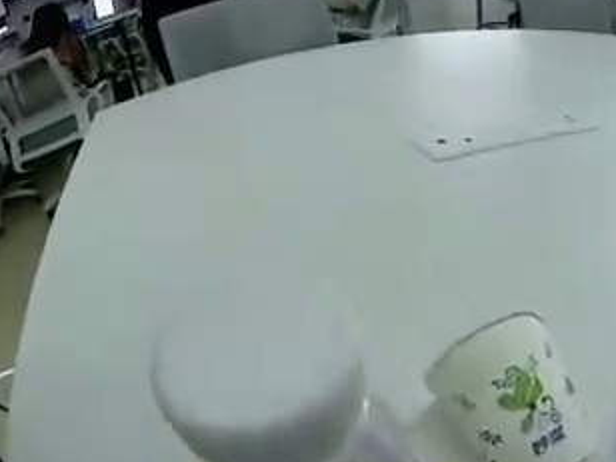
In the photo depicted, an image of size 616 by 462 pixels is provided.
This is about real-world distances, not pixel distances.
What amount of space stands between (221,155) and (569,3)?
1680mm

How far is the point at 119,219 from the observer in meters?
0.442

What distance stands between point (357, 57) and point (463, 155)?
480mm

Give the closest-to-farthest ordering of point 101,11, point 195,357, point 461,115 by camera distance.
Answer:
point 195,357 → point 461,115 → point 101,11

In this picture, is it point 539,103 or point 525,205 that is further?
point 539,103

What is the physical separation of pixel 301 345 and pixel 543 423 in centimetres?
14.9

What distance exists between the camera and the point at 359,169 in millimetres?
445

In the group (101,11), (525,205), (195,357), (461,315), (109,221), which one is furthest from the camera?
(101,11)

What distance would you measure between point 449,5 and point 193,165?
3453 millimetres

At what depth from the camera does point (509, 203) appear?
0.366 m

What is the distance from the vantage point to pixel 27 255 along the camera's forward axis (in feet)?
6.375

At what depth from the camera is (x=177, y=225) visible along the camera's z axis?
411 mm

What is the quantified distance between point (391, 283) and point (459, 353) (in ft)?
0.404

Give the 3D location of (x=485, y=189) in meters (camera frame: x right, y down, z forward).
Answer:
(0.172, -0.045, 0.387)

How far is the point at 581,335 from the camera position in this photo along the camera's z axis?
0.239 metres

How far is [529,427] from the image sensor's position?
149 millimetres

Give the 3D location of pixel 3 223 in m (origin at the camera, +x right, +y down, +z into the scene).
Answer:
(-2.060, -0.131, 2.319)

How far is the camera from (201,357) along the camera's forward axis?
0.196 feet

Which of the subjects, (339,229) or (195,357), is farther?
(339,229)

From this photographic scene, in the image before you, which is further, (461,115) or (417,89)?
(417,89)

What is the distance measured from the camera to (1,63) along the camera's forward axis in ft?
7.815

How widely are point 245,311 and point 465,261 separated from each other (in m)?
0.281

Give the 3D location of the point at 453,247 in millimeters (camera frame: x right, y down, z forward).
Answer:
(117, 11, 327)
